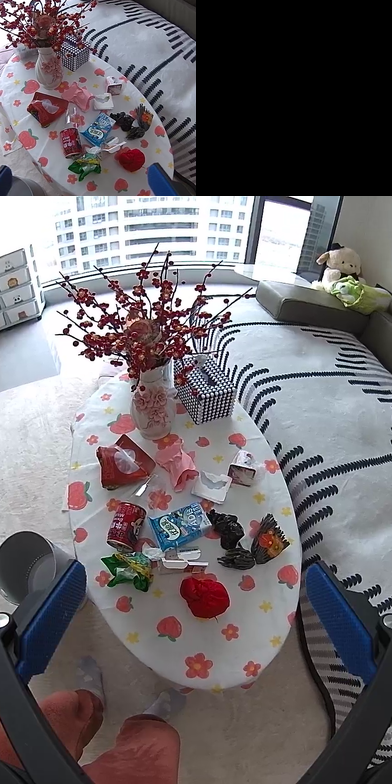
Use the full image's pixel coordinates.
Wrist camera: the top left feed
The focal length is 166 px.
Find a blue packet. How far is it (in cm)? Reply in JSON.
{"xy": [98, 128], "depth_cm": 58.1}
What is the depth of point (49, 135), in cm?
60.7
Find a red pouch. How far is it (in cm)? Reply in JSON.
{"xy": [46, 107], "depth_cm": 59.1}
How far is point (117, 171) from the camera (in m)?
0.557
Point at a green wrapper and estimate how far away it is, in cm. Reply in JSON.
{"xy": [85, 165], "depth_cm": 51.0}
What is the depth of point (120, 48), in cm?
80.8
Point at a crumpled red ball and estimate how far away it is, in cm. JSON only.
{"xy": [131, 159], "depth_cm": 51.6}
